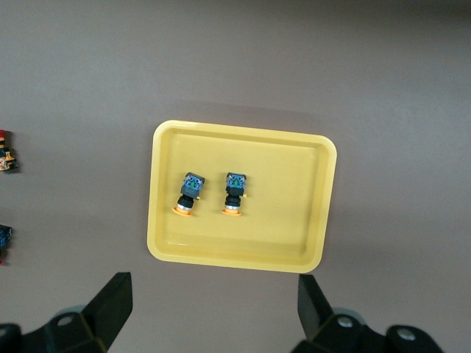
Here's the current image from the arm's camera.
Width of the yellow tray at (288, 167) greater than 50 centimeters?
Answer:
Nope.
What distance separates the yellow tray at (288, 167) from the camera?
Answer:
About 55.1 centimeters.
